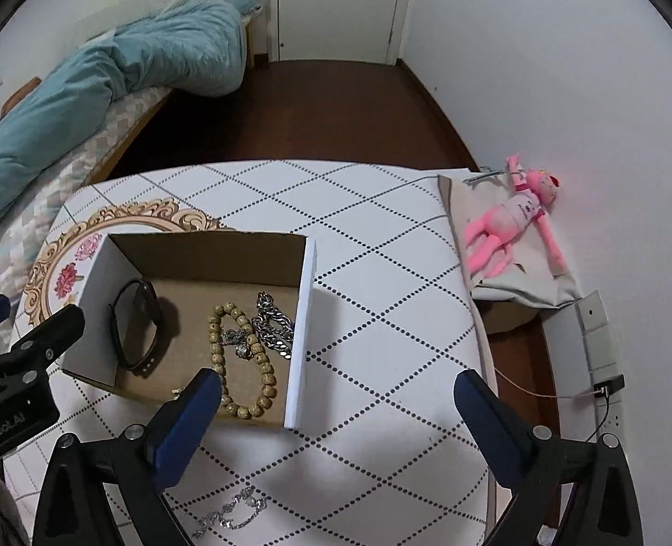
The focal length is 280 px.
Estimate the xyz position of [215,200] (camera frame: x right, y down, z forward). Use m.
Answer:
(-0.132, -0.081, 0.287)

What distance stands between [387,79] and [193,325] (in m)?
1.89

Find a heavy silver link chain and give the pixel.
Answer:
(273,321)

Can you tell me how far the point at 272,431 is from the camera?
0.18m

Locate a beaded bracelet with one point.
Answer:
[243,360]

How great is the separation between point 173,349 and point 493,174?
2.652 ft

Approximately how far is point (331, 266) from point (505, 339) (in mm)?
664

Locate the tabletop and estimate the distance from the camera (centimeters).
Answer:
(385, 236), 27.5 centimeters

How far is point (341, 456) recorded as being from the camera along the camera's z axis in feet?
0.57

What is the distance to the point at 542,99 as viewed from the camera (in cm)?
51.2

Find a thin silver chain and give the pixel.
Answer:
(231,514)

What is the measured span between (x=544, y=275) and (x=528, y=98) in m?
0.53

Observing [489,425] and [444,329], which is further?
[444,329]

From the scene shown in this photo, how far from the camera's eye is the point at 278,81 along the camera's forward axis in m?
1.40

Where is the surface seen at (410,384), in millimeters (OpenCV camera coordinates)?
(58, 87, 204)

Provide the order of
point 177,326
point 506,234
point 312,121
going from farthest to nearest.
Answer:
point 312,121
point 506,234
point 177,326

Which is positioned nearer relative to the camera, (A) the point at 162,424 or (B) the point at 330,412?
(A) the point at 162,424

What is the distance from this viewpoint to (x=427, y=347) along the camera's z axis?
22.0 centimetres

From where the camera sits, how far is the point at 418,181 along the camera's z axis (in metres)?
0.32

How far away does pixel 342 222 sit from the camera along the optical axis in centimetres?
28.0

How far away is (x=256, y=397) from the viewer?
191 mm
